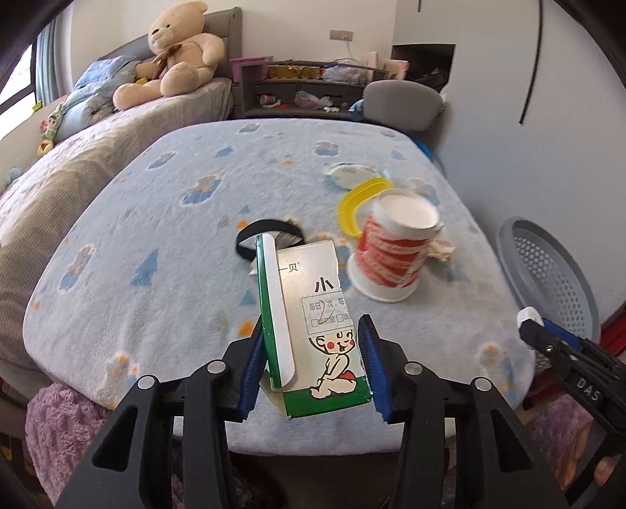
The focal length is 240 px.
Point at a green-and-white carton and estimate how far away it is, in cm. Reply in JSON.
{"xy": [316, 373], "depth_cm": 9.4}
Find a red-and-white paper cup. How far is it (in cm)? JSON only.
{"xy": [385, 264], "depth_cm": 18.5}
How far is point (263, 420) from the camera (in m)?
0.140
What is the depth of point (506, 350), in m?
0.175
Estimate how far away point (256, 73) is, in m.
1.114
